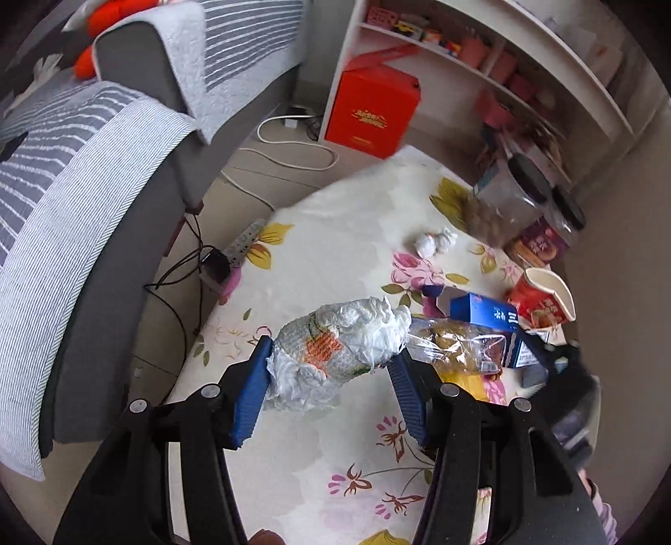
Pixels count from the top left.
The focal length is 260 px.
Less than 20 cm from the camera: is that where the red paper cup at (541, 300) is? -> no
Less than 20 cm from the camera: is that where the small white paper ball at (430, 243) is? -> no
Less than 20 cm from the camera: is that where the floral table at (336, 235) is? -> no
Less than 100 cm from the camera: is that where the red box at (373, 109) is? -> yes
